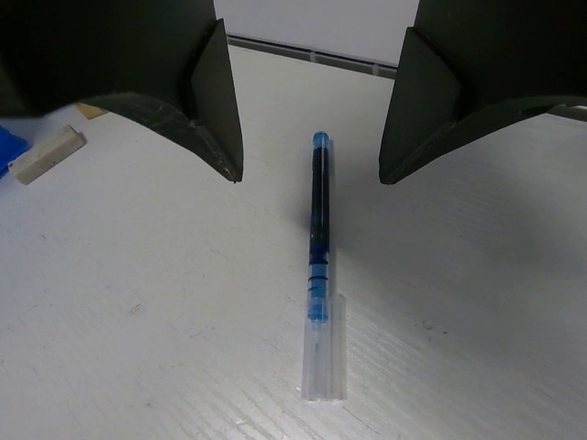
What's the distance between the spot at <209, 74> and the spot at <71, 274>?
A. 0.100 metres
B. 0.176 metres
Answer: B
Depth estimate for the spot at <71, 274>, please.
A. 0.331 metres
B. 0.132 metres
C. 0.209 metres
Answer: C
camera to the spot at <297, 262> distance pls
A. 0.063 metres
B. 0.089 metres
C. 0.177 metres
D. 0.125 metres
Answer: C
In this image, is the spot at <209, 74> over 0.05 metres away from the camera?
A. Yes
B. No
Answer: A
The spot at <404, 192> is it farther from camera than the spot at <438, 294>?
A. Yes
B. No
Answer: A
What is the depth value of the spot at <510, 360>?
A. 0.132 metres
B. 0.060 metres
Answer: A
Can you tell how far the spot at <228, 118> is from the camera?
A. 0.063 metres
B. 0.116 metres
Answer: B
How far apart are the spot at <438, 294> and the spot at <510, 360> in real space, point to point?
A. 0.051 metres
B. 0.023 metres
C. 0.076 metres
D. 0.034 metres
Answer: D
